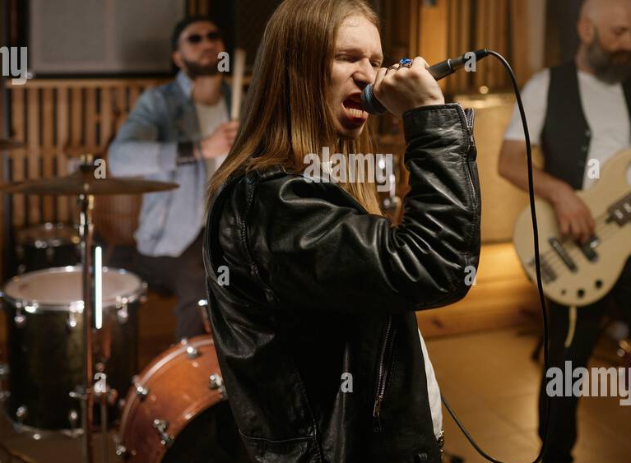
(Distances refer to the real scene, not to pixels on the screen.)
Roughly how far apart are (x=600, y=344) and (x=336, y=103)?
4119mm

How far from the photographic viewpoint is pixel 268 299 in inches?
72.4

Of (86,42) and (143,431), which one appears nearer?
(143,431)

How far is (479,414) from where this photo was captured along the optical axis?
15.5ft

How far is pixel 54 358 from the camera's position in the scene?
12.7ft

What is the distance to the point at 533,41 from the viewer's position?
6.36 metres

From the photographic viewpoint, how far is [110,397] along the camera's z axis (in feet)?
12.2

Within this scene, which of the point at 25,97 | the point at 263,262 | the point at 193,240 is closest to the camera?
the point at 263,262

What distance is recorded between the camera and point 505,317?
5892 mm

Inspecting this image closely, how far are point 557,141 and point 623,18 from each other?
520mm

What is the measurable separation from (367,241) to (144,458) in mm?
1804

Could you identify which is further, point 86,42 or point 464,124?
point 86,42

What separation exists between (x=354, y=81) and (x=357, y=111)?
0.19 feet

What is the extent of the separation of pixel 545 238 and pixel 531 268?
0.40ft

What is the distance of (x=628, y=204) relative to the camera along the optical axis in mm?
3778

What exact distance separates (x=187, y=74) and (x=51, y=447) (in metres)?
1.74

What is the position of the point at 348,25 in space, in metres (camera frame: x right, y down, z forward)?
(0.06, -0.37, 1.91)

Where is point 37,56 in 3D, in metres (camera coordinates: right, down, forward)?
(-1.36, -0.86, 5.22)

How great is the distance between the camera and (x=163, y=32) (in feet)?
17.9

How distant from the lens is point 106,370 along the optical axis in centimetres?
391

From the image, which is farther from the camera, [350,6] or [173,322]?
[173,322]

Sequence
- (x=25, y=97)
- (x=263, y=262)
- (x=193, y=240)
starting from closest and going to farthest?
(x=263, y=262) → (x=193, y=240) → (x=25, y=97)

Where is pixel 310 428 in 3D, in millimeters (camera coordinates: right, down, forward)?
(-9, 358, 1931)
